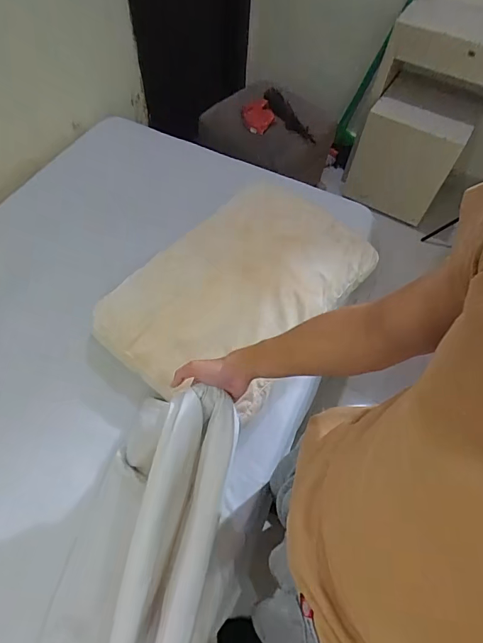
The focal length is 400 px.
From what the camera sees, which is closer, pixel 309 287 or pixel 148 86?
pixel 309 287

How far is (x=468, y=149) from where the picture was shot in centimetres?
167.9

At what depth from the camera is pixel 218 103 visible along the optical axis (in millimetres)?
2084

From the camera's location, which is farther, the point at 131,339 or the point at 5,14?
the point at 5,14

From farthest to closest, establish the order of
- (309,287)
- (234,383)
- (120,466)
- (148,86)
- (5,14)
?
(148,86)
(5,14)
(309,287)
(120,466)
(234,383)

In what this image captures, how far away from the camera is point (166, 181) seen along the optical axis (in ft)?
4.751

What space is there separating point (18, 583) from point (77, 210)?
1209 mm

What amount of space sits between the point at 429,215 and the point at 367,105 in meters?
0.596

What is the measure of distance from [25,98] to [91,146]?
28.1 cm

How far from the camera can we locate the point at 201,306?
87.5 cm

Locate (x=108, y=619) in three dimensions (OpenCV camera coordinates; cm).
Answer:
(-22.4, 49.9, 67.6)

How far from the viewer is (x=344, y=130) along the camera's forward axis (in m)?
1.997

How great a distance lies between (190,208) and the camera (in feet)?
5.063

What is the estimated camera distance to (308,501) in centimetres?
41.8

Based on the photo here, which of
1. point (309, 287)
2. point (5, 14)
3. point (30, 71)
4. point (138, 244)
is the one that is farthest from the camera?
point (138, 244)

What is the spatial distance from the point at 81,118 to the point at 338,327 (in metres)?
1.424

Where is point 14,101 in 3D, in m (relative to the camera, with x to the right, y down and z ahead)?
(-0.798, -0.775, 1.360)

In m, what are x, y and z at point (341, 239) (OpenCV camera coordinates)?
(0.244, -0.202, 0.969)

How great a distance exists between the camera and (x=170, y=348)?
0.856 metres

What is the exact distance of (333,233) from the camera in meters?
0.963

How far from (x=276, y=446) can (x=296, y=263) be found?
0.403 m

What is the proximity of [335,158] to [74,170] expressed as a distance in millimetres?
1477
